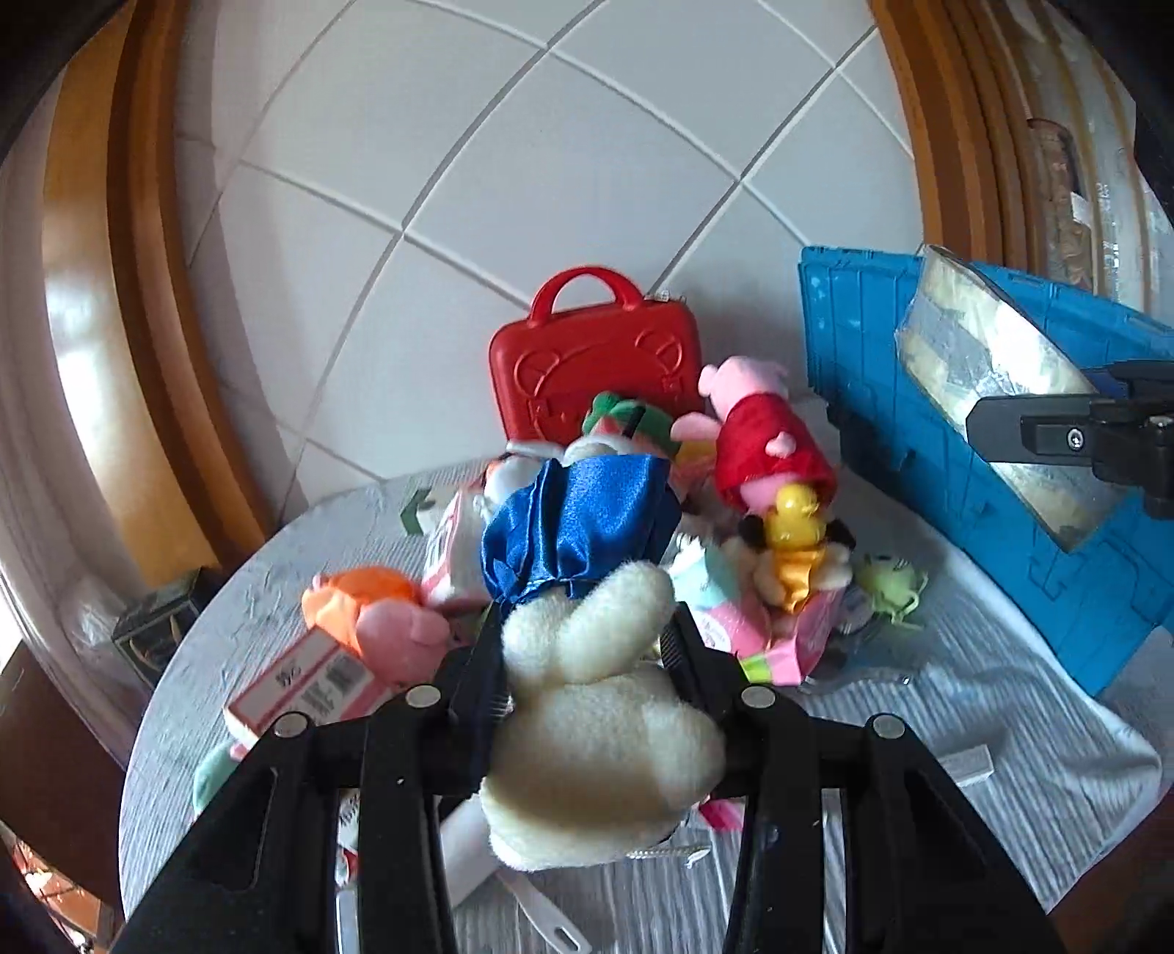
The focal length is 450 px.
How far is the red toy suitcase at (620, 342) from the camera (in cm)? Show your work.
True size ≈ 28.4 cm
Opposite edges: (491, 376), (695, 324)
Size in pixels = √((695 - 491)² + (376 - 324)²) = 211 px
Distance from the camera = focal length · true size / size in pixels = 450 · 28.4 / 211 = 60.6 cm
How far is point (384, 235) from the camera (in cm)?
60.7
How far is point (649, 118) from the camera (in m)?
0.559
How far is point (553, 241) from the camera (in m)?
0.656
